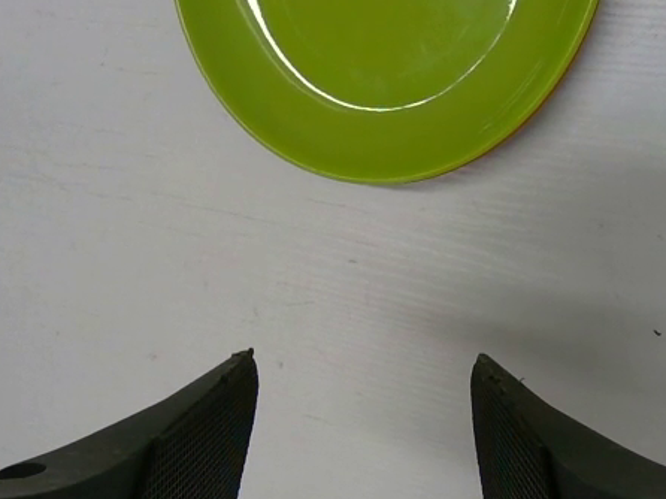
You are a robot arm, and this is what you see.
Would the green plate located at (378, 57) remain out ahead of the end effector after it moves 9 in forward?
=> Nope
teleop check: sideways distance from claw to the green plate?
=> Right: 0.1 in
